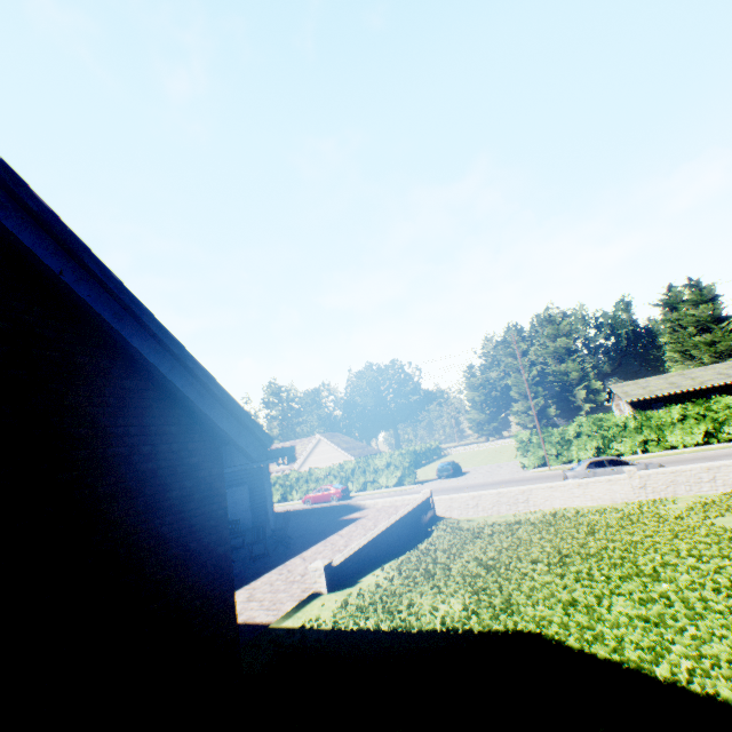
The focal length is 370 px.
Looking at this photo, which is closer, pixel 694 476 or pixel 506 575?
pixel 506 575

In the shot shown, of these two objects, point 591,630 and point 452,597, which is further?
point 452,597

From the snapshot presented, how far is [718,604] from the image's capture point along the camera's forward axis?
5.19m

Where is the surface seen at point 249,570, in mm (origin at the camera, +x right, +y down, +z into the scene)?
(-3620, 6367, 11414)

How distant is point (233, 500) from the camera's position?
1956cm

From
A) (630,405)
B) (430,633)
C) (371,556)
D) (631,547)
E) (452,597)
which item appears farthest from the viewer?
(630,405)

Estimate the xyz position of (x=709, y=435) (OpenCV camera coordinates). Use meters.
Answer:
(27.58, 5.55, 29.38)

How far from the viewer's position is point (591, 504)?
17.2 m

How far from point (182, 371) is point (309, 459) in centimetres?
5228

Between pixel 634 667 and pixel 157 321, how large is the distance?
6.50 m

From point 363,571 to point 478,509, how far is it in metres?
10.7

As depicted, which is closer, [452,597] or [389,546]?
[452,597]

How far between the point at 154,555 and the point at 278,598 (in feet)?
20.4

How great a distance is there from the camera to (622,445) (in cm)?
3028

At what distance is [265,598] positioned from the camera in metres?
8.68

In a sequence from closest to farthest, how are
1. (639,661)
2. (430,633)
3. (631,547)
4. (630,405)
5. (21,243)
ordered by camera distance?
(21,243) → (639,661) → (430,633) → (631,547) → (630,405)

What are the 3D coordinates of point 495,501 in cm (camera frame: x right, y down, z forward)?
(672, 701, 1894)

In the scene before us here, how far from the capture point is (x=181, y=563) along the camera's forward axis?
3.70 metres

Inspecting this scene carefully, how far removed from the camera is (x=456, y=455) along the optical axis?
230ft

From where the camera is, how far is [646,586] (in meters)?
6.33

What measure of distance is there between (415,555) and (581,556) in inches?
192

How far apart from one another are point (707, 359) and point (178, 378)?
10058 centimetres

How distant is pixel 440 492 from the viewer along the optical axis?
29469 millimetres
